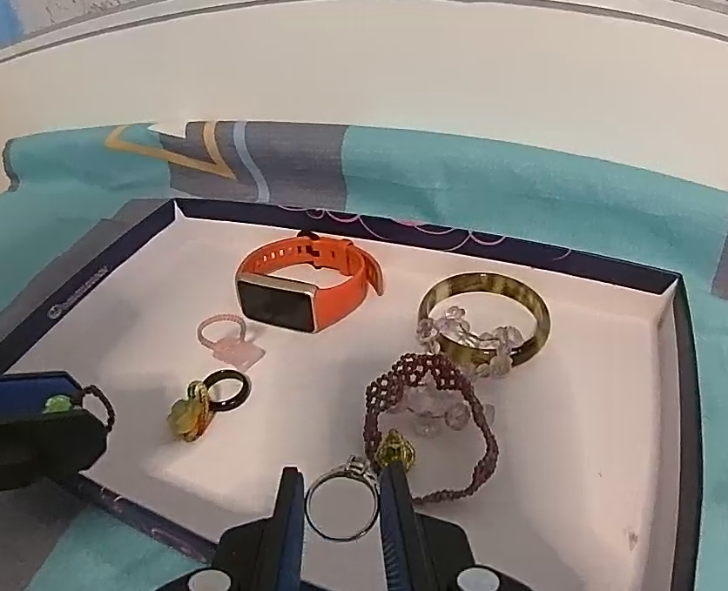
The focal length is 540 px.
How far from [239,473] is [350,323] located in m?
0.094

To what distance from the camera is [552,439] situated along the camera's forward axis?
19.4 centimetres

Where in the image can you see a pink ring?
[232,342]

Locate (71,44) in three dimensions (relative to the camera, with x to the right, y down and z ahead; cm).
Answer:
(-27.4, -25.0, 41.8)

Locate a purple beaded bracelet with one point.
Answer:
[428, 420]

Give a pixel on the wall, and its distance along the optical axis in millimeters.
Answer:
[335,62], 342 millimeters

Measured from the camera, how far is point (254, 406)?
0.218m

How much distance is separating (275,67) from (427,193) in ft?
0.476

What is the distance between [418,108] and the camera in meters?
0.337

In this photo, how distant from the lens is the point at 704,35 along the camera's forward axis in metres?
0.232

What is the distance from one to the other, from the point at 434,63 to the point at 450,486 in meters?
0.255

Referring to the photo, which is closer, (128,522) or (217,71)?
(128,522)

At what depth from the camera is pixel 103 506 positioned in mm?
170

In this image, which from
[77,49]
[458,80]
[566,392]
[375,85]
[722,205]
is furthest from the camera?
[77,49]

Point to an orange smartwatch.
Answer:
(310, 285)

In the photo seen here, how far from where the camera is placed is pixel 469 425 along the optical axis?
0.203m

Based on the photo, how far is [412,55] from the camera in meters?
0.318

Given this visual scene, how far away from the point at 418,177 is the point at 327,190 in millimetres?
69

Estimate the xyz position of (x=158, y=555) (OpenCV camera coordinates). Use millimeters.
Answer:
(-74, 92, 164)

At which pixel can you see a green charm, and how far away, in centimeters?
(205, 403), 20.8 centimeters

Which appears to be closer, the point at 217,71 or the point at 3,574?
the point at 3,574

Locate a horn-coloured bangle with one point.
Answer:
(488, 307)

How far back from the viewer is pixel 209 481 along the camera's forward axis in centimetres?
18.9
